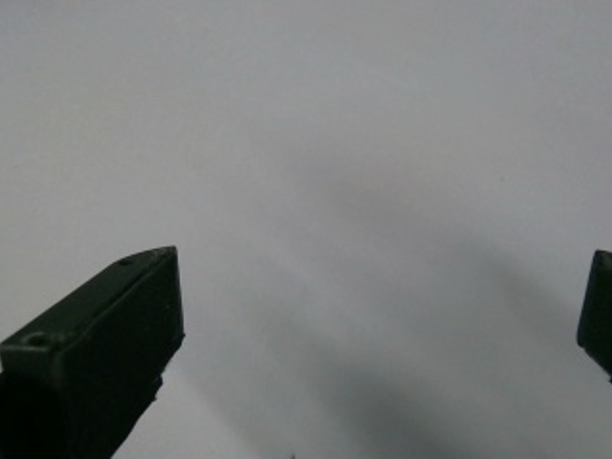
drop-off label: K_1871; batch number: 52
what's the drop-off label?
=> the drop-off label is K_1871.
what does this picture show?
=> it shows two dark gripper fingers over a plain, pale grey-white surface with soft shadows on it.
0.09 meters — is the white tabletop at (364, 115) closer than that to the camera? Reply YES or NO.
=> NO.
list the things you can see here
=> two black gripper fingers, a pale surface and some soft shadows.
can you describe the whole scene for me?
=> a plain, pale surface fills the view, with blurry shadows running diagonally across it. a black gripper finger sticks in at the lower left, and part of another shows at the right edge. there's no obvious object between them.
